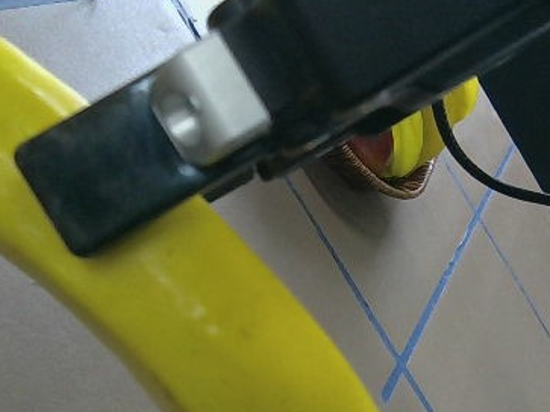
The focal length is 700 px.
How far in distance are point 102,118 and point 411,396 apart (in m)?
0.567

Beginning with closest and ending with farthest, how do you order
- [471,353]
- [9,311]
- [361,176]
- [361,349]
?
1. [9,311]
2. [361,349]
3. [361,176]
4. [471,353]

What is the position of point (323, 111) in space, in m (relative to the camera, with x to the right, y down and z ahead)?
(0.007, -0.014, 0.106)

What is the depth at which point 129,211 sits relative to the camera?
0.361 ft

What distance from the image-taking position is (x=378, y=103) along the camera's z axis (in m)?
0.106

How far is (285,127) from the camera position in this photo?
0.359 ft

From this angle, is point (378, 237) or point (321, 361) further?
point (378, 237)

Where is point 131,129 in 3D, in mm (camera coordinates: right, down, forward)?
(-22, -12, 110)

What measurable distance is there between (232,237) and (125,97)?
0.031 meters

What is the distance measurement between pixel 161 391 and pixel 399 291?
23.53 inches

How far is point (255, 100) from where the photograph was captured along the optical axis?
0.107m

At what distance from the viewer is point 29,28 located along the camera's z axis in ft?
1.515

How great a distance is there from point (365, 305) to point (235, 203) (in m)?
0.169

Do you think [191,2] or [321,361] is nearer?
[321,361]

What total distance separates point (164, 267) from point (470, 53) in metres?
0.059

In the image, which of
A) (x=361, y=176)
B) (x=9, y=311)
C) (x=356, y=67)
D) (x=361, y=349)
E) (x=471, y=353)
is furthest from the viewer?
(x=471, y=353)

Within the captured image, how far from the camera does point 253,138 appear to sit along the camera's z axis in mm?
109

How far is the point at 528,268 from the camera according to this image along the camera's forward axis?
1044mm

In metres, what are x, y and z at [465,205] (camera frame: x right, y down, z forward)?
(0.259, -0.001, 0.955)

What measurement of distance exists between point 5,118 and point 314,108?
0.052 metres

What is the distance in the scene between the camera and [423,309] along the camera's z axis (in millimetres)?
721

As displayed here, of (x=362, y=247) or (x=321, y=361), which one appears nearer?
(x=321, y=361)

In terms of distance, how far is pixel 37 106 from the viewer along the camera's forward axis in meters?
0.121
